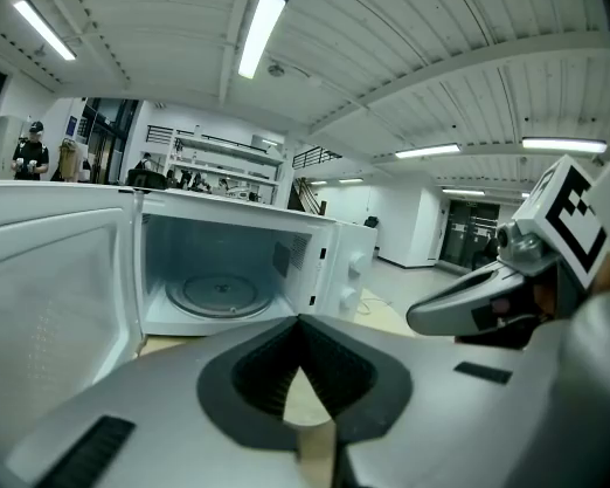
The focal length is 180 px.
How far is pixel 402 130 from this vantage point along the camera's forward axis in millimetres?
2832

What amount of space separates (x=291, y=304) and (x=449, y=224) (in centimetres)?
694.7

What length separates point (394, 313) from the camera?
55.6 cm

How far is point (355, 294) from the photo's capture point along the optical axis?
0.366m

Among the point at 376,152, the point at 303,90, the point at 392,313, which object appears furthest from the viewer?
the point at 376,152

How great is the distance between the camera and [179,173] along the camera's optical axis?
8.982ft

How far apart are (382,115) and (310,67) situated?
153.6 cm

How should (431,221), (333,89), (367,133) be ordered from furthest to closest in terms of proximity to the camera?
(431,221) > (367,133) > (333,89)

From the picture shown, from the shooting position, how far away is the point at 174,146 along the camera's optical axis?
2.158 meters

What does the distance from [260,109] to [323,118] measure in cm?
130.5

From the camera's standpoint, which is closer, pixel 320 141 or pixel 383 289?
pixel 383 289

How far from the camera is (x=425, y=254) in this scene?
521.2 cm

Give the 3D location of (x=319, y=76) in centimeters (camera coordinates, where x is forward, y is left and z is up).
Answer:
(186.6, -23.5, 233.0)

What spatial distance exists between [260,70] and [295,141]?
1705mm

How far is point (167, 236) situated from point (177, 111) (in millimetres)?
6409

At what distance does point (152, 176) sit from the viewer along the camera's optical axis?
88.3 cm

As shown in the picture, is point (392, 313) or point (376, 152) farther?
point (376, 152)

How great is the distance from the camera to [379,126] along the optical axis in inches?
114.82

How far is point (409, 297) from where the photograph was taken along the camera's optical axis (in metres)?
2.868

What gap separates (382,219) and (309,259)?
18.686 feet

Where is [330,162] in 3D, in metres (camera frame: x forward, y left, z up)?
(5.418, -0.845, 2.679)

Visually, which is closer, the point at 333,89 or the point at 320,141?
the point at 333,89

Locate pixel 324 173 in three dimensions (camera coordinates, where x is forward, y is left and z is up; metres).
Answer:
(5.598, -0.658, 2.333)
